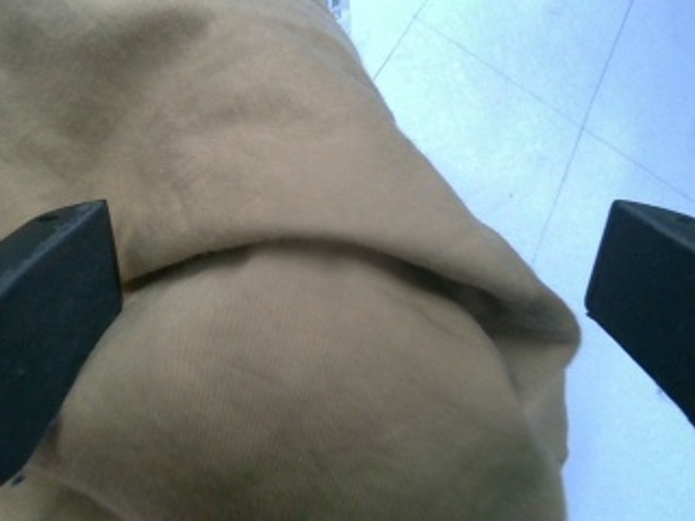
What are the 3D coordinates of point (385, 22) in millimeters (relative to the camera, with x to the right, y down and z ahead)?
(16, -104, 207)

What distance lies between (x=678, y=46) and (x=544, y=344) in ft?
0.876

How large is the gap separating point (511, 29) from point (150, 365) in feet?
0.760

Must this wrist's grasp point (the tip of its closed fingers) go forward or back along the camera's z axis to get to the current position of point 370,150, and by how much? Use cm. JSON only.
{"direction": "back", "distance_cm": 3.5}

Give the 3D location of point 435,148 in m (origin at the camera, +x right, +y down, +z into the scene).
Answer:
(0.036, -0.046, 0.194)

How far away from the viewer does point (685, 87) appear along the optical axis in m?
0.253

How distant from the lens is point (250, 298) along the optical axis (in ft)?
0.219

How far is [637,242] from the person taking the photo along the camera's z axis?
0.268 ft

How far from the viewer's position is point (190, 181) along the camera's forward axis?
0.075 meters

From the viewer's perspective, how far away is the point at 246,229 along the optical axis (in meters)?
0.069

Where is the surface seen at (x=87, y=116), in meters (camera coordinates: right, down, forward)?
(-0.052, -0.029, 0.092)

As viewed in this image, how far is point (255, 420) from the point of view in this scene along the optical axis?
61 millimetres

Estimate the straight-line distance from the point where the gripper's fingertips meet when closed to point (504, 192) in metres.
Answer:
0.114

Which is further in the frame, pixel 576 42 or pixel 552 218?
pixel 576 42

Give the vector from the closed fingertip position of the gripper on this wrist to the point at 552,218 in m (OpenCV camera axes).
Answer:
(0.086, -0.013, 0.094)

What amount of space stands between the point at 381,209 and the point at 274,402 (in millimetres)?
30

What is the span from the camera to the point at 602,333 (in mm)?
191

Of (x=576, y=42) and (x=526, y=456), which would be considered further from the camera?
(x=576, y=42)

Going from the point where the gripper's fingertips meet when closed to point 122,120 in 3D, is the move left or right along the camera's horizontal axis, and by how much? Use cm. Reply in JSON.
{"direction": "left", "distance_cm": 4.3}

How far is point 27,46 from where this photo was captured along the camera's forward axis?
0.287ft

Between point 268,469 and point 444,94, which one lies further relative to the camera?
point 444,94

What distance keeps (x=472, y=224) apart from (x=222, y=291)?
38 mm

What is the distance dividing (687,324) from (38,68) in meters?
0.123

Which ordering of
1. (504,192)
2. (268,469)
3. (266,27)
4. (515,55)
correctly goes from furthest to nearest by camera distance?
(515,55) > (504,192) > (266,27) > (268,469)

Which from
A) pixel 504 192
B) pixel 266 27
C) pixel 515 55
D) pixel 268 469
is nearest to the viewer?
pixel 268 469

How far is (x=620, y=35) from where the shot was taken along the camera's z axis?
25.1 cm

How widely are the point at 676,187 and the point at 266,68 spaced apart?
22.6 centimetres
